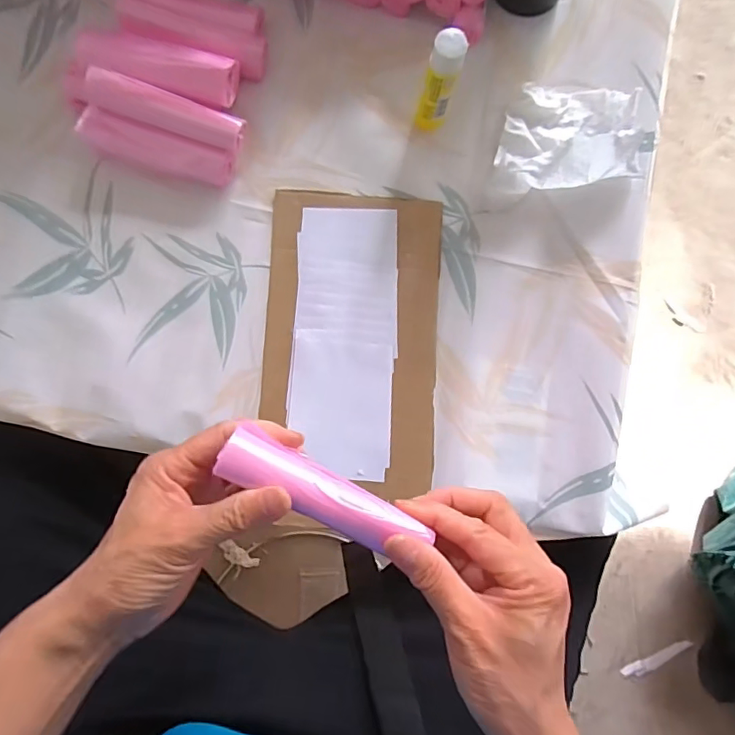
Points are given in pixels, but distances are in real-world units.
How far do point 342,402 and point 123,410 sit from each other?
17.2 centimetres

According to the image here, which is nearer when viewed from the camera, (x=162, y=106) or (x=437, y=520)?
(x=437, y=520)

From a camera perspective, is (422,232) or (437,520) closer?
(437,520)

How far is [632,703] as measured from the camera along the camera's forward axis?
843 mm

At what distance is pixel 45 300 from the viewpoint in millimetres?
411

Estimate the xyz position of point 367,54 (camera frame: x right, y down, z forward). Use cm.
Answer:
(0.0, -27.4, 44.9)

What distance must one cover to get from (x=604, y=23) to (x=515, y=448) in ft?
1.270

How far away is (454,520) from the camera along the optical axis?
270 millimetres

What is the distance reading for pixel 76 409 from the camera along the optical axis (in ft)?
1.320

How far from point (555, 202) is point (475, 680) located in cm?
36.7

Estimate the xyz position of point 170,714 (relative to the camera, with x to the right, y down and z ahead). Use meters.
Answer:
(-0.127, 0.225, 0.333)

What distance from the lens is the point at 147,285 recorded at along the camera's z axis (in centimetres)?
41.7

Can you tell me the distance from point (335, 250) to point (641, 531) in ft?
2.538

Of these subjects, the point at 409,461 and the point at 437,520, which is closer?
the point at 437,520

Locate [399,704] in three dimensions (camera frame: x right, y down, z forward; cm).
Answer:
(2.3, 24.2, 36.9)

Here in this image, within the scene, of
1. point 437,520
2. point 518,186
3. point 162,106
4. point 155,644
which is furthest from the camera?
point 518,186

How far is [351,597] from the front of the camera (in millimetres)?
443

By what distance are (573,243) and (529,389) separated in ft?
0.432

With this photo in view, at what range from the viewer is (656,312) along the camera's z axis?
0.950 metres

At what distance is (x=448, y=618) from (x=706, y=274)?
0.944 meters

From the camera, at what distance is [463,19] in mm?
430

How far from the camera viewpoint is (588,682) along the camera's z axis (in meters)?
0.866

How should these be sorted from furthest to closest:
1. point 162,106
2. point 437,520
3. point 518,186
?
point 518,186, point 162,106, point 437,520
